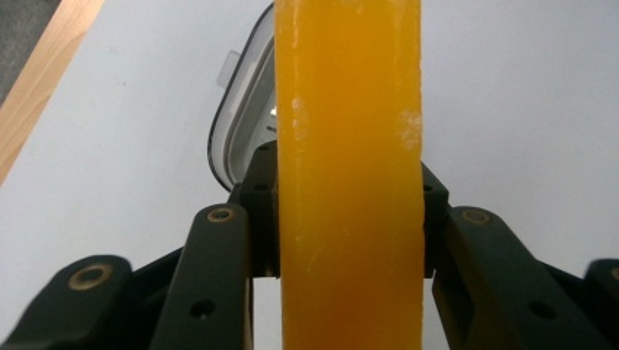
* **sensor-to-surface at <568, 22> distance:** 210 millimetres
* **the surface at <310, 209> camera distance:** 72 millimetres
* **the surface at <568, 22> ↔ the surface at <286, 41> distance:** 237 millimetres
